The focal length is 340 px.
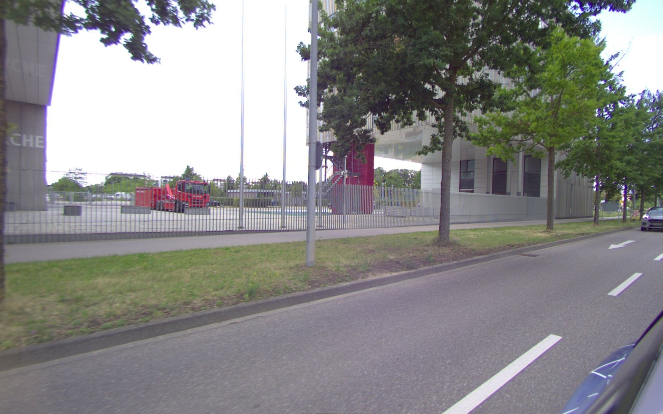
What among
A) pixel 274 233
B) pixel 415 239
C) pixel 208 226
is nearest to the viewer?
pixel 415 239

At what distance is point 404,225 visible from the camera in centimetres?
2026

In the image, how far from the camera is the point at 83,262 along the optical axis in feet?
23.7

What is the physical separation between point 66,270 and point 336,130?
8097 millimetres

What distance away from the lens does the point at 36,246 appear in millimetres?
9069

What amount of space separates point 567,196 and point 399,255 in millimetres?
40716

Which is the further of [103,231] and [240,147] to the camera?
[240,147]

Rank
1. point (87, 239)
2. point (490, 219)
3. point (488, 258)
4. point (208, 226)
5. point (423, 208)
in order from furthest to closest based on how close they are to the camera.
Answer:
point (490, 219) > point (423, 208) > point (208, 226) > point (87, 239) > point (488, 258)

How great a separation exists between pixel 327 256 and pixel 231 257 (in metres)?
2.35

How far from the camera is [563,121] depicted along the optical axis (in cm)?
1656

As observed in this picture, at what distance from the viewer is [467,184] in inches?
1822

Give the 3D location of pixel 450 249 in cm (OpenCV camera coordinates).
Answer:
(354, 129, 989)

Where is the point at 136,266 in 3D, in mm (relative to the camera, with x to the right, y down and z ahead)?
(-3908, 1248, 7040)

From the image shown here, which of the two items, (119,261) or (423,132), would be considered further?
(423,132)

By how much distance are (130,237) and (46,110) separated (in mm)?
19493

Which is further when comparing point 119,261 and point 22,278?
point 119,261

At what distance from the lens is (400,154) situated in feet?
142

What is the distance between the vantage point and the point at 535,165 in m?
49.0

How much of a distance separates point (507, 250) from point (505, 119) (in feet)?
26.5

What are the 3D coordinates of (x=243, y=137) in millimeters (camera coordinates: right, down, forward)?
(-3598, -2716, 14694)

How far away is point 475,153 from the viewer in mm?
41078

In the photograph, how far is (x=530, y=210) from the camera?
32.8 metres

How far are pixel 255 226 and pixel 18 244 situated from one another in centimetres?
843
